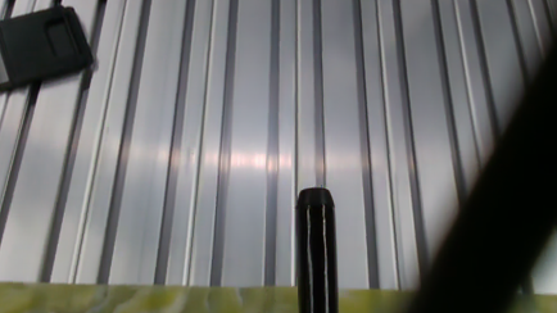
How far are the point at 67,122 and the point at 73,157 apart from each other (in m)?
0.035

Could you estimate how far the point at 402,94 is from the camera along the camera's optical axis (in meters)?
0.529

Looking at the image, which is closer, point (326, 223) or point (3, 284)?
point (326, 223)

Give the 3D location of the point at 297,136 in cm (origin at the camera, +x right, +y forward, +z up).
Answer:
(1.6, 50.1, 1.7)

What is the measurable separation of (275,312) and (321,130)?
0.166 metres

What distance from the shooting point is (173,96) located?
51.7 centimetres

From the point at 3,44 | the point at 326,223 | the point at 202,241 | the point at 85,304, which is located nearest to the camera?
the point at 326,223

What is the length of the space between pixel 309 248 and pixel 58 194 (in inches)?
13.69

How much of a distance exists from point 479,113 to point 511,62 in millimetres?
74

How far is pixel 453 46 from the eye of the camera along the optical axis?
22.10 inches

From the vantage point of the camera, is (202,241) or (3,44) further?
(3,44)

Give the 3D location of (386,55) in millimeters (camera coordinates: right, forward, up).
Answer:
(103, 552, 96)

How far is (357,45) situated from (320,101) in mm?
77

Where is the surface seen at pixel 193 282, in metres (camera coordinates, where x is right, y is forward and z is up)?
(-0.063, 0.432, -0.094)

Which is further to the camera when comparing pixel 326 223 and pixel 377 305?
pixel 377 305

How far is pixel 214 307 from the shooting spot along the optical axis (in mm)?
422

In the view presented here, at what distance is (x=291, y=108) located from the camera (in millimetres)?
516

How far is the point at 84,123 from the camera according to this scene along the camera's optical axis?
50.0cm

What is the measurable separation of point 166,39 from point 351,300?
0.294 metres

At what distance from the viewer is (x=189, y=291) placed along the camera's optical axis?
42.7cm

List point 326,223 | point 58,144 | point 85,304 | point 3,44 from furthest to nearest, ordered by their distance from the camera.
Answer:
point 3,44 → point 58,144 → point 85,304 → point 326,223

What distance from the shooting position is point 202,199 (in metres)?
0.467

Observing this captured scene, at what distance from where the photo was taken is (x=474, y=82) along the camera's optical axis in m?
0.539
